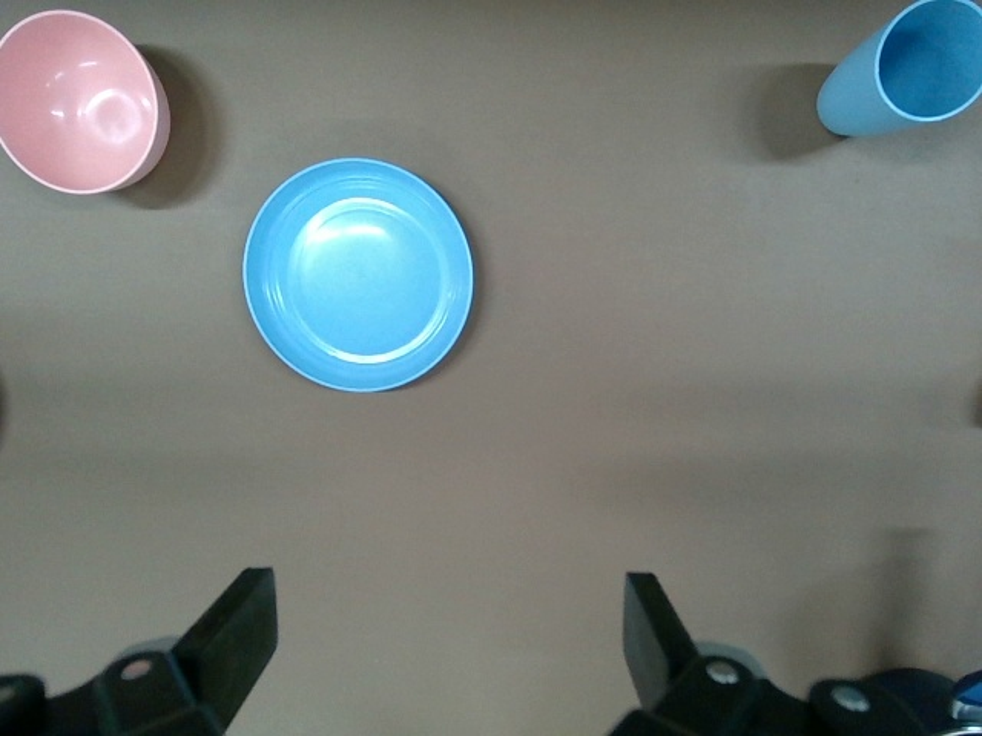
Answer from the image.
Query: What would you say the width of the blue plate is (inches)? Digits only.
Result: 7.8
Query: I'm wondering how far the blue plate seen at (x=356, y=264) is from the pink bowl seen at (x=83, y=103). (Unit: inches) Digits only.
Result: 10.4
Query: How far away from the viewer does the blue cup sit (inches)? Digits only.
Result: 17.9
